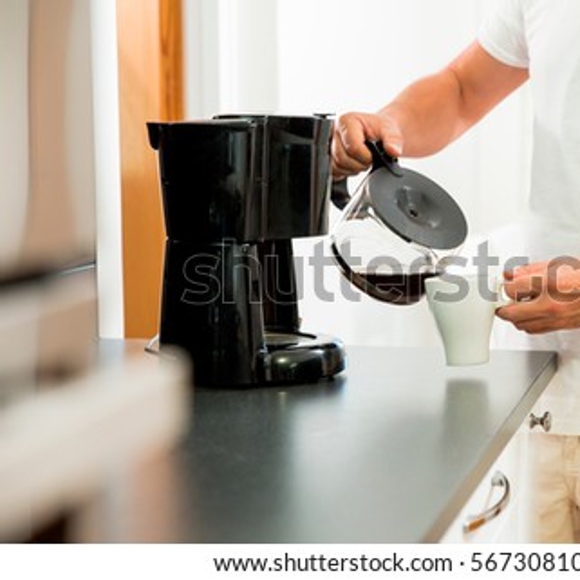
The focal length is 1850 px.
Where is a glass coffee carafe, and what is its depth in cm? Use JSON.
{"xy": [394, 230], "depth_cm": 210.1}
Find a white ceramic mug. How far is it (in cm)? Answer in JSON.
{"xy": [465, 315], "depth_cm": 218.8}
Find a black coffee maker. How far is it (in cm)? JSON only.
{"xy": [243, 246], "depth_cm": 209.2}
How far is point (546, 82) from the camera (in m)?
2.385
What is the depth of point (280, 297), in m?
2.235
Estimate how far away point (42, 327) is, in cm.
228.0
